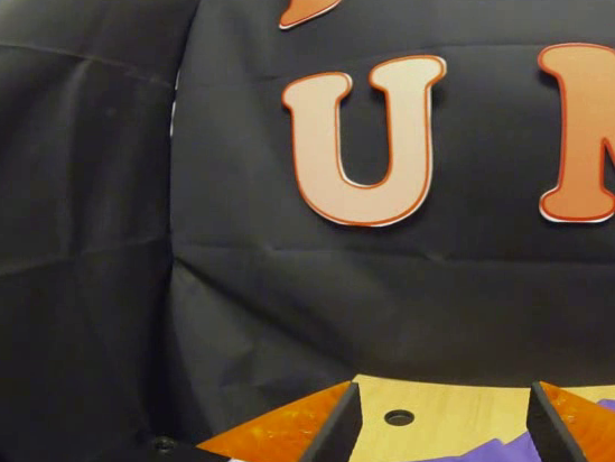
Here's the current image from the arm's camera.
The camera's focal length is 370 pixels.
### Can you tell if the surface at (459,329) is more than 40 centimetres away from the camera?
Yes

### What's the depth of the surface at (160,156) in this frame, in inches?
32.4 inches

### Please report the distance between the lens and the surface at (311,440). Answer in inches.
4.0 inches

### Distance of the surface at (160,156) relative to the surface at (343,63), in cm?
49.1 centimetres

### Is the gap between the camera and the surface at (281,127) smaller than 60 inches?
Yes

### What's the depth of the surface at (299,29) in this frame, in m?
0.695 metres

